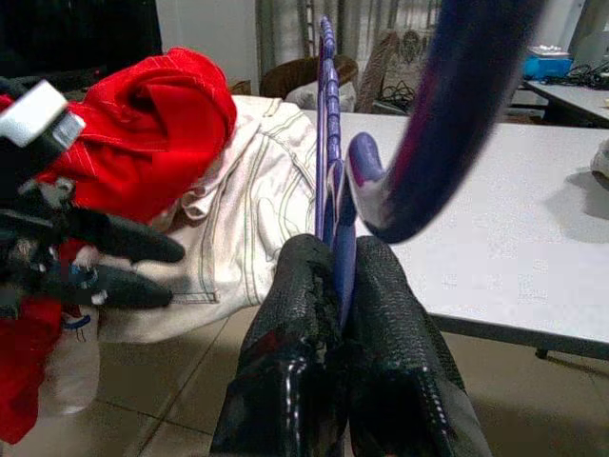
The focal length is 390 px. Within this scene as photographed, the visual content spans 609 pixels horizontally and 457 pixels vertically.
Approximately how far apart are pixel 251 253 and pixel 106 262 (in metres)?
0.121

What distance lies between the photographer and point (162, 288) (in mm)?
263

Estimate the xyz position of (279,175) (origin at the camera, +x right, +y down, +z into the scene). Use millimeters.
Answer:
(-27, -52, 411)

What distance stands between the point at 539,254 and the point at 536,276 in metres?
0.040

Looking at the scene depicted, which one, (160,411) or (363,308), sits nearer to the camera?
(363,308)

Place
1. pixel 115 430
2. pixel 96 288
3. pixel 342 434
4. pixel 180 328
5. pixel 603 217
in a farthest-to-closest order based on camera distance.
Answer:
pixel 115 430
pixel 603 217
pixel 180 328
pixel 96 288
pixel 342 434

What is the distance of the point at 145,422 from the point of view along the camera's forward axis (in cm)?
90.8

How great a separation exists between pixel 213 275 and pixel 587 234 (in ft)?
1.212

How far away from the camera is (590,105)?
98.2 centimetres

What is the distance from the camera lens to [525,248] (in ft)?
1.190

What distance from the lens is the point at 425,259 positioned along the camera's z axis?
345 millimetres

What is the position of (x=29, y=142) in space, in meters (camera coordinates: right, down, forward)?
(-0.132, -0.039, 0.184)

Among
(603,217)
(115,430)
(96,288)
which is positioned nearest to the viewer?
(96,288)

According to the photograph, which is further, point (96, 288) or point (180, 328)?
point (180, 328)

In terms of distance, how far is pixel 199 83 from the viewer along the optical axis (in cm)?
34.2

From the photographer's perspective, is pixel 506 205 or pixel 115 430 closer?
pixel 506 205

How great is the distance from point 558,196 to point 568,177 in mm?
79

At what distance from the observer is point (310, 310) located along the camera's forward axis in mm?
64

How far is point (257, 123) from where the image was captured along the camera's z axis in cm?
42.0

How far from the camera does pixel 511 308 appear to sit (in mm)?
285

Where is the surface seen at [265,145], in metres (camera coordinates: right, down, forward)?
(-0.041, -0.084, 0.410)

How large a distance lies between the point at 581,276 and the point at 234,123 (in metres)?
0.339

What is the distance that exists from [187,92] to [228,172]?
0.263 feet
